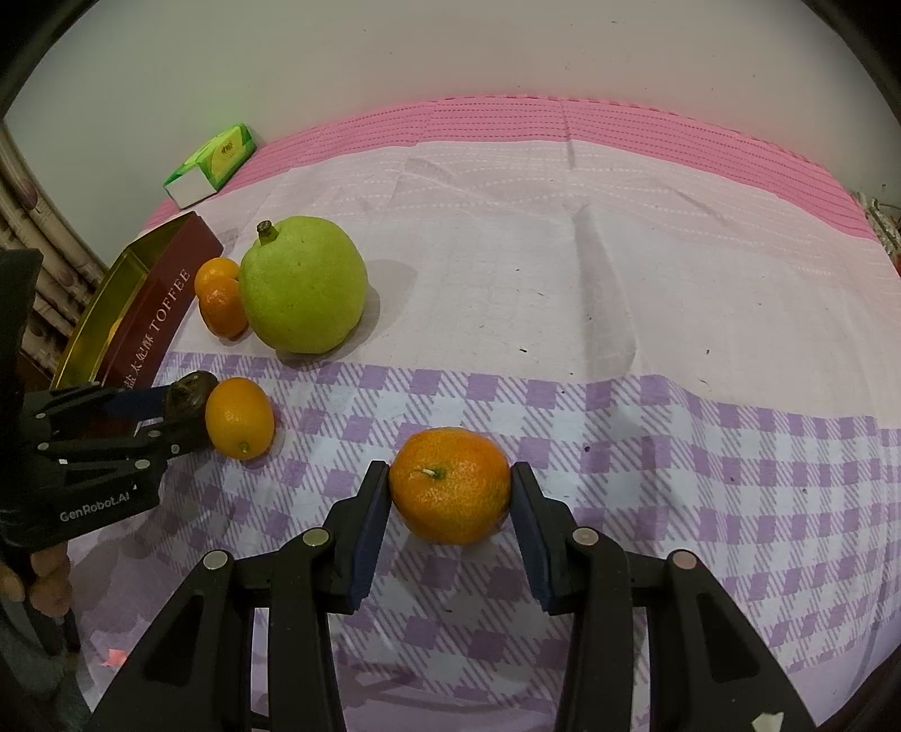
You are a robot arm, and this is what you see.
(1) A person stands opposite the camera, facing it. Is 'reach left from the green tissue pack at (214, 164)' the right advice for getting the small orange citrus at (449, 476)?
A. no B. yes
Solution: B. yes
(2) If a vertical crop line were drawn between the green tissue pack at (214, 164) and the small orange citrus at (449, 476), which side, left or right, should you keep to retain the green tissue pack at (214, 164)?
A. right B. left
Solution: B. left
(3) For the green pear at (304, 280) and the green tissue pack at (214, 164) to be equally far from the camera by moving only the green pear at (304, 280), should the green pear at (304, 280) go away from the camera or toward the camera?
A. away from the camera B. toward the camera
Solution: A. away from the camera
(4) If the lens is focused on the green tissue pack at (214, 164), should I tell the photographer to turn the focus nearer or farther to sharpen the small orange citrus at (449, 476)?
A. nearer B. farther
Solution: A. nearer
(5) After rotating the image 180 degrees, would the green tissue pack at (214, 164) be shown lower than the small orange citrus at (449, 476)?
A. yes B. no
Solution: A. yes
